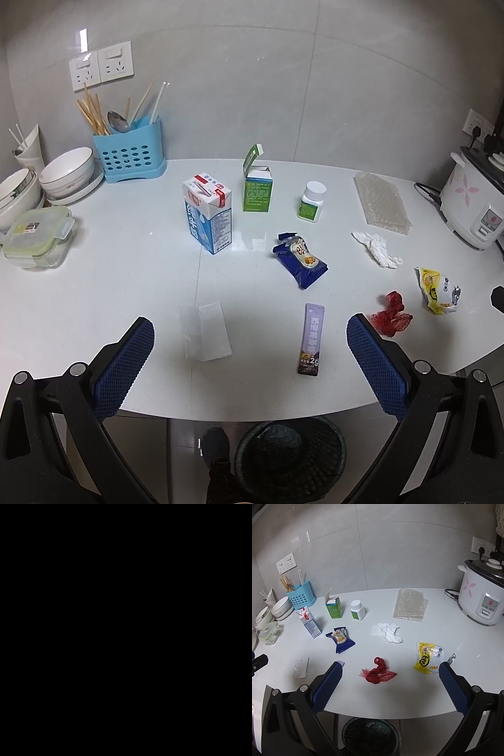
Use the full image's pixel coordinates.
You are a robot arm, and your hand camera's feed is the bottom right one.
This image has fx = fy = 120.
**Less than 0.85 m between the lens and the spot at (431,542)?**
yes

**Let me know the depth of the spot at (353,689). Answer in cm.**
27.7 cm.

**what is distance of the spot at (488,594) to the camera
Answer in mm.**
Its depth is about 244 mm.

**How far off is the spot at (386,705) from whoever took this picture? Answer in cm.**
It's about 24.0 cm away.

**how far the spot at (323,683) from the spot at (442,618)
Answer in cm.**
Looks like 43.3 cm.

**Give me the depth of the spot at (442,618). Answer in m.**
The depth is 0.396 m.

